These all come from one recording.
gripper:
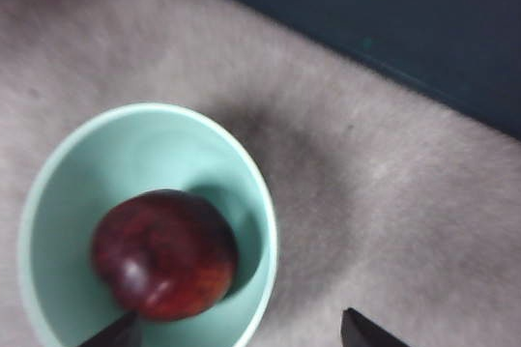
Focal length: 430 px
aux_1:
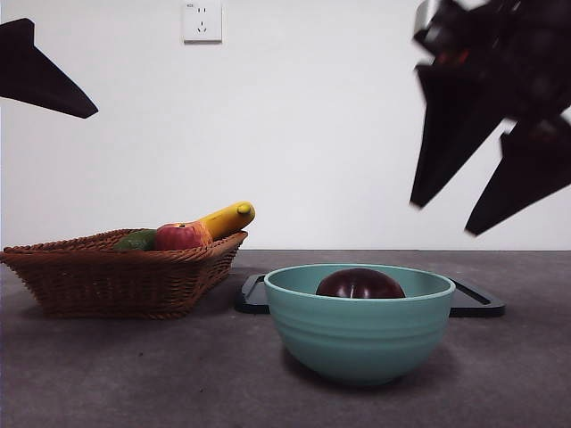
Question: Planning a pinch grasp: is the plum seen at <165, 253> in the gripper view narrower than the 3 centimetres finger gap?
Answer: Nope.

